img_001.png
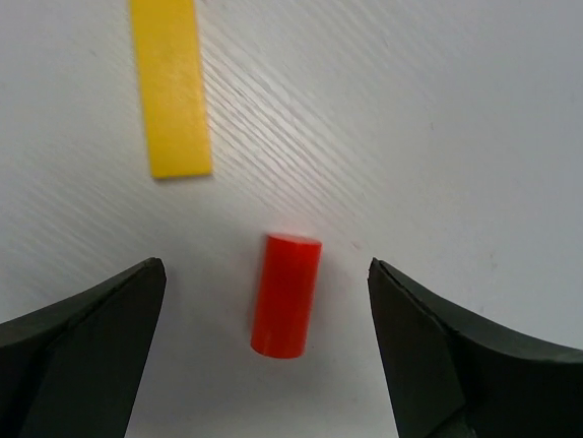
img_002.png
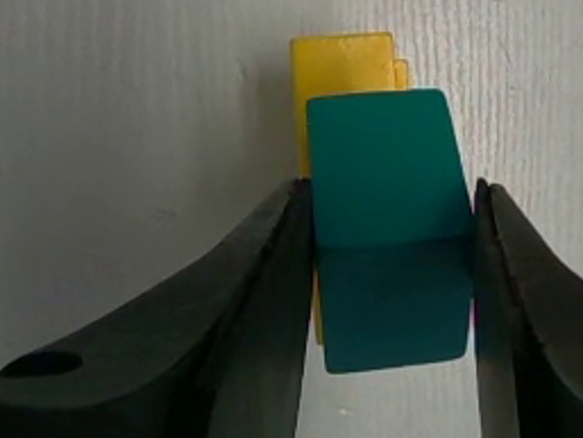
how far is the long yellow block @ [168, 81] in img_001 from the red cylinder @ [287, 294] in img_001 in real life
The distance is about 10.0 centimetres.
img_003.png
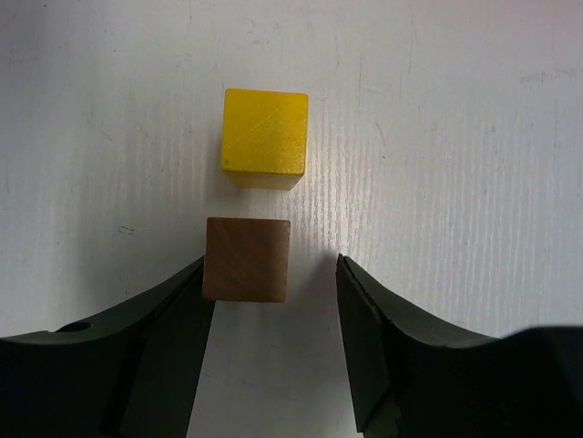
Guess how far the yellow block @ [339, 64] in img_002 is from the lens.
Estimated at 21.3 centimetres.
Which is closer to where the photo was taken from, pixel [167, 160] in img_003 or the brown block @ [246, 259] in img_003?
It's the brown block @ [246, 259] in img_003.
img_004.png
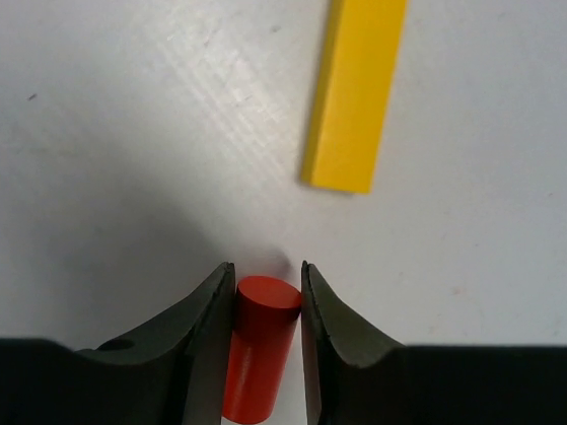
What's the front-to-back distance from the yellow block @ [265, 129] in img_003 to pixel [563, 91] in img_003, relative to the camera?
Around 6.3 centimetres deeper.
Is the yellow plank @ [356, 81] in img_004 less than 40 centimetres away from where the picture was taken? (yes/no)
yes
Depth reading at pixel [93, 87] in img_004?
Somewhere near 13.4 centimetres.
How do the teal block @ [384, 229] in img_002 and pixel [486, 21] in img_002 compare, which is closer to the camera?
the teal block @ [384, 229] in img_002
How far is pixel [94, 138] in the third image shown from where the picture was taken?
14.6 centimetres.
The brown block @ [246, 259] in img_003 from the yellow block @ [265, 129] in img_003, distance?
Around 3.8 centimetres.
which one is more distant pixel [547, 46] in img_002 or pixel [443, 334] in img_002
Farther: pixel [547, 46] in img_002
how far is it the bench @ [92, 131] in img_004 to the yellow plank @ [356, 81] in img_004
Roughly 9.4 centimetres in a straight line.
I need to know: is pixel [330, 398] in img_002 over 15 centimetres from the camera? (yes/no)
yes
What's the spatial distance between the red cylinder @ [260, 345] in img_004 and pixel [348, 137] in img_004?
They're about 8.1 centimetres apart.
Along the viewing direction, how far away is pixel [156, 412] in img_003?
It's roughly 8.3 centimetres from the lens.
